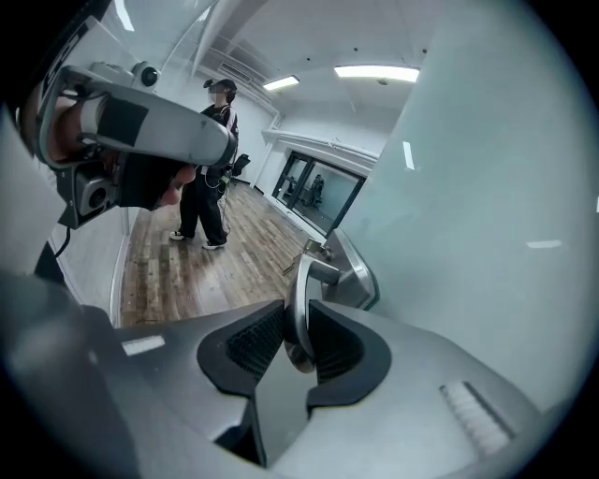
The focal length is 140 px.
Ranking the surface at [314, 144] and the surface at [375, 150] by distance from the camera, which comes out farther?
surface at [314, 144]
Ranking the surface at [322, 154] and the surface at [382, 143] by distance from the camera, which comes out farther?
surface at [322, 154]
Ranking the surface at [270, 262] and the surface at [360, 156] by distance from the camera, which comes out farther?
surface at [360, 156]
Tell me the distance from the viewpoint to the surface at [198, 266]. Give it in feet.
3.6
